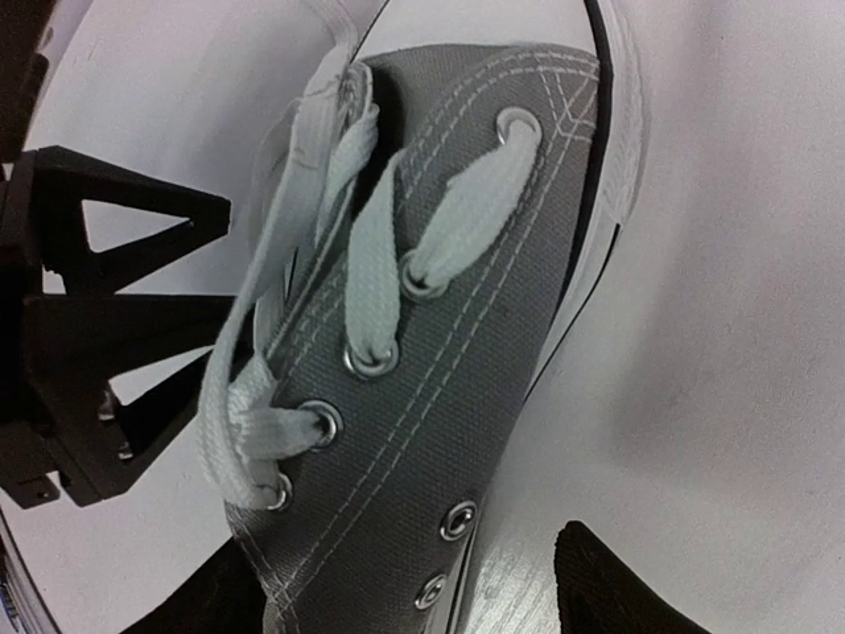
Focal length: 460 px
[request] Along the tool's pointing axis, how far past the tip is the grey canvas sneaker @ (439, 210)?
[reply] 0.019 m
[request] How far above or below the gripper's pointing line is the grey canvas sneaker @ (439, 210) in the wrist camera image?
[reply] 0.069 m up
